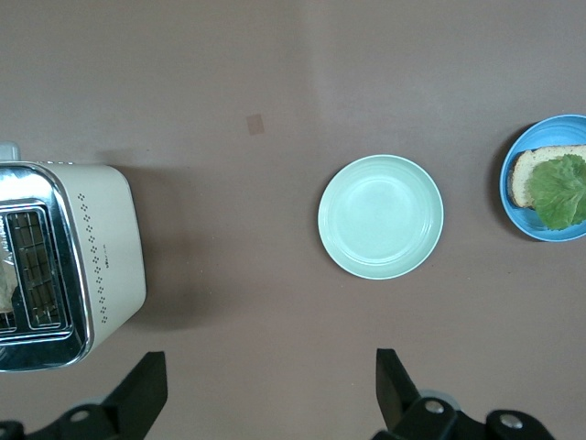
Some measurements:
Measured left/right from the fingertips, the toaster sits 251 mm left.
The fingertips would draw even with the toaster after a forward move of 244 mm.
